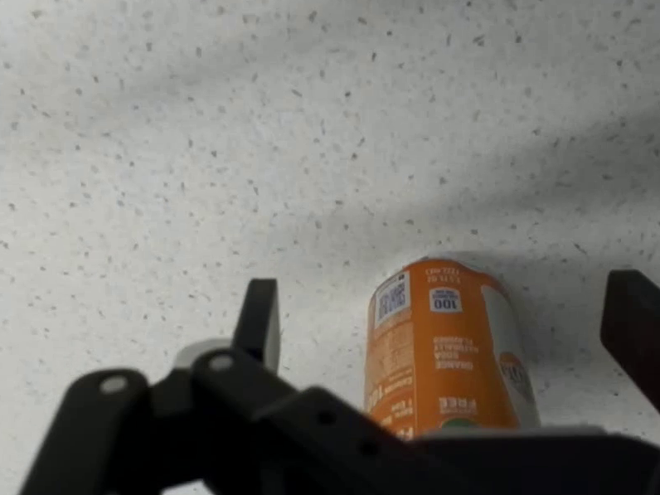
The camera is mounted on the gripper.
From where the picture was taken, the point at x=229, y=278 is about 9.9 inches away.
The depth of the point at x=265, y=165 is 8.7 inches.
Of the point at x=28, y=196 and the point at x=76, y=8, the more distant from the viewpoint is the point at x=28, y=196.
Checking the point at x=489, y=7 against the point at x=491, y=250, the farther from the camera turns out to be the point at x=491, y=250.
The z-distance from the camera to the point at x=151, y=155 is 8.8 inches.
